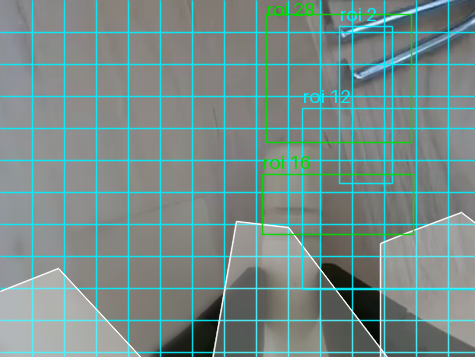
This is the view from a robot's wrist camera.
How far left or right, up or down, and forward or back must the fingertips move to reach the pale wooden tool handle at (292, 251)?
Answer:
right 0.0 cm, up 1.3 cm, back 0.9 cm
